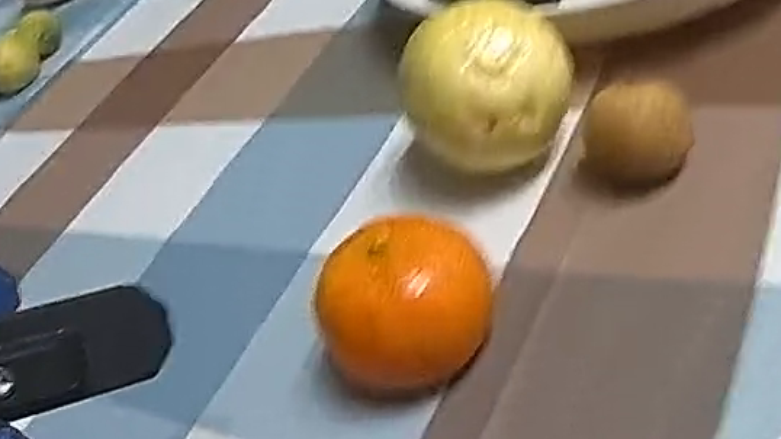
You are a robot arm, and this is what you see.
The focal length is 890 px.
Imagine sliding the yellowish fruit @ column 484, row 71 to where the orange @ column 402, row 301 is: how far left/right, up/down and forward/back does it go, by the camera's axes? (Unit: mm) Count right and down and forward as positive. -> (-21, +55, -40)
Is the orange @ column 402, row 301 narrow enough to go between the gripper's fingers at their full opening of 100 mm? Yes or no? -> yes
